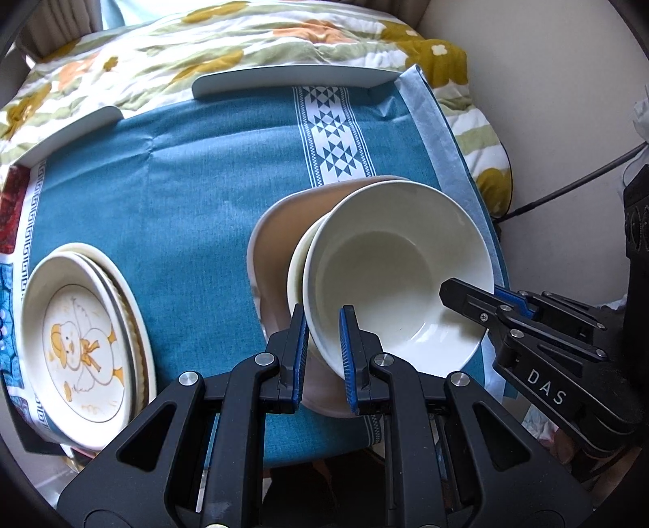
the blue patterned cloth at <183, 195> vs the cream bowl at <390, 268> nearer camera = cream bowl
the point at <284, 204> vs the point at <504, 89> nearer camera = point at <284, 204>
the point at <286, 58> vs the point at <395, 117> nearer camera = point at <395, 117>
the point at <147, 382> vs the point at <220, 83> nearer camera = point at <147, 382>
